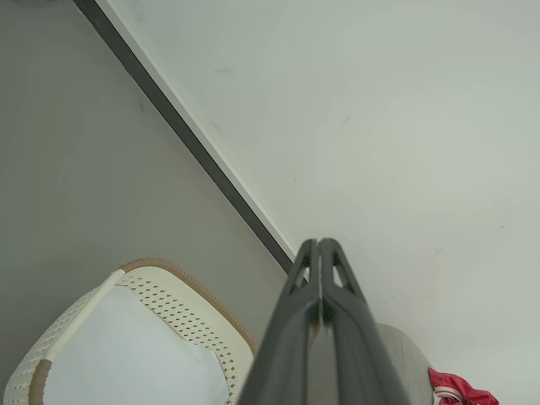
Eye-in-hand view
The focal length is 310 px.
Question: Could you estimate how far point (368,115) is from the camera (centimeters)? Just the number.
Answer: 62.5

Question: Estimate how far from the lens point (394,316) is. (Unit: centimeters) Just the number.
Answer: 91.5

Question: Point (451,273) — depth (centimeters)? Just the number.
Answer: 77.2

Question: What's the depth of point (308,144) in this frame (centimeters)? Just the number.
Answer: 69.6

Question: Estimate the camera's range to point (121,79). (Unit: centimeters) Just the number.
Answer: 69.6

